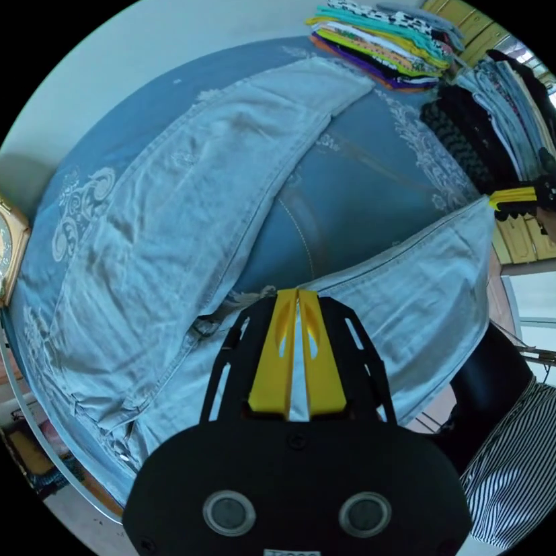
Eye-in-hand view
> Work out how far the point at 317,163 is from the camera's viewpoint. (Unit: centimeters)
I'd say 31.2cm.
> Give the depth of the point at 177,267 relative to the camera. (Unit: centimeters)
Approximately 27.4cm.
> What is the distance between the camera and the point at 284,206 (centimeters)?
It's about 29.9cm away.
